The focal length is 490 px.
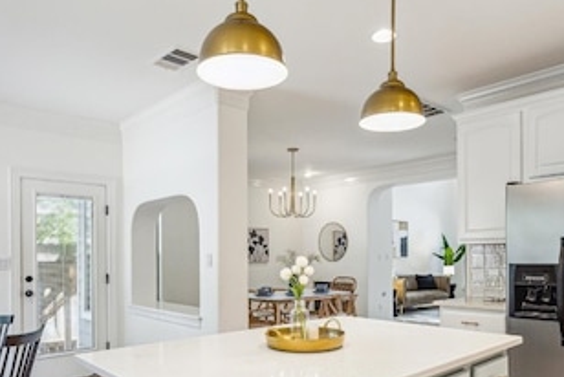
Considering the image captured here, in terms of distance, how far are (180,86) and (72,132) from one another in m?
1.54

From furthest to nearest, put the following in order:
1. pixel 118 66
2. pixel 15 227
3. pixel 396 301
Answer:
pixel 396 301
pixel 15 227
pixel 118 66

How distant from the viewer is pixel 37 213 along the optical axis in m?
4.75

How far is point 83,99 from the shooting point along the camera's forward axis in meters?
4.49

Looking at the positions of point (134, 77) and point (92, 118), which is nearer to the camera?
point (134, 77)

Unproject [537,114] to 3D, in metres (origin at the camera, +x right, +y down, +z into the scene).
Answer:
(1.86, -0.51, 3.58)

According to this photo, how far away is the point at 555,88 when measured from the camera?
12.1 feet

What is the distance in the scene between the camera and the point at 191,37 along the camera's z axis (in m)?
3.25

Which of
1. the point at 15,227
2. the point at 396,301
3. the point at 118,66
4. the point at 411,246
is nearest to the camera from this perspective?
the point at 118,66

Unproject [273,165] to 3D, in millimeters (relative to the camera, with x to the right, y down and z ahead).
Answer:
(-116, -297, 7700)

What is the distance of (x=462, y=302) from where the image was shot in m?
3.64

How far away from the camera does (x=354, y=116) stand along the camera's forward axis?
4.99m

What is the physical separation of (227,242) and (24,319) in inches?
89.6

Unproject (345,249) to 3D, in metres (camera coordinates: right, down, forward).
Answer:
(1.12, 1.13, 8.46)

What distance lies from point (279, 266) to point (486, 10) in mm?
6439

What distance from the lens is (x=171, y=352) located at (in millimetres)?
1858

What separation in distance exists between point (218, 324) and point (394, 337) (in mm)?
1883

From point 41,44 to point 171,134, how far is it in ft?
4.35

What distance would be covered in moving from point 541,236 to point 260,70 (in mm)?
2247

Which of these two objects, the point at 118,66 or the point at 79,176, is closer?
the point at 118,66

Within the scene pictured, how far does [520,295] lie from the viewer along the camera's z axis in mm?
3149

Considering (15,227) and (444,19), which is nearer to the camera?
(444,19)

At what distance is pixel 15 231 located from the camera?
4.58 metres
